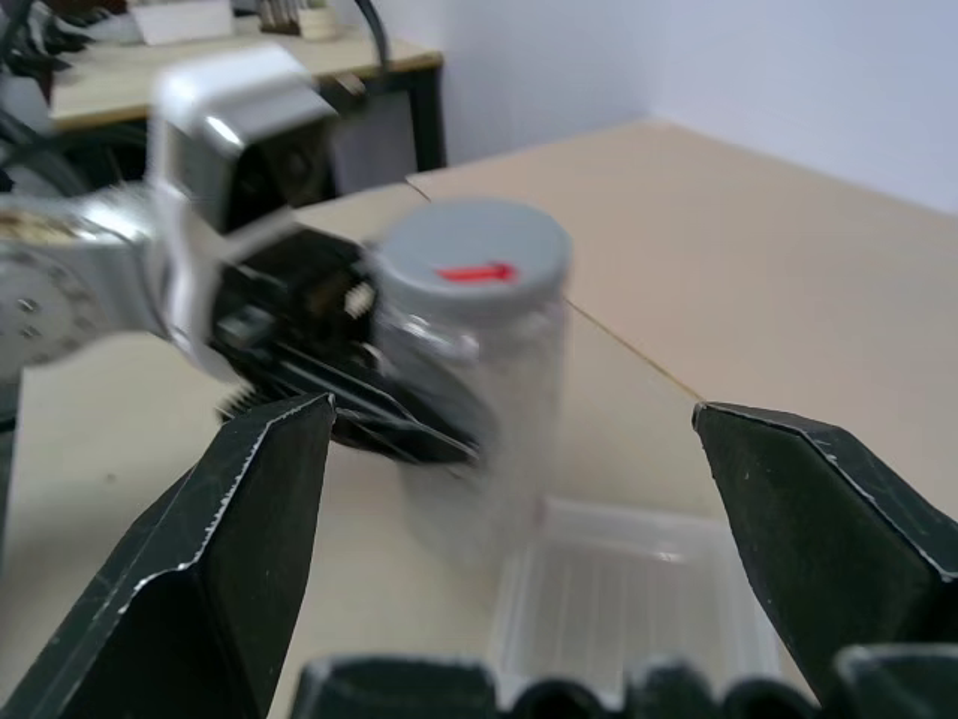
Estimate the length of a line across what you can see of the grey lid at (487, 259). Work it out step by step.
Physical size: about 4.8 cm
Edge pixels: (376, 259), (569, 259)
Size in pixels = 569 - 376 = 193 px
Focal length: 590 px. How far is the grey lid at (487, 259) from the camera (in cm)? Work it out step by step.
Distance from the camera = focal length * physical size / size in pixels = 590 * 4.8 / 193 = 14.7 cm
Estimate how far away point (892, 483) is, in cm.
6.6
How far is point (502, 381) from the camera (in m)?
0.156
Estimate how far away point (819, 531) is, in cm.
7.1
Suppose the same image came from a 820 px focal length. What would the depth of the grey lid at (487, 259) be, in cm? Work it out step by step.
Distance from the camera = focal length * physical size / size in pixels = 820 * 4.8 / 193 = 20.4 cm
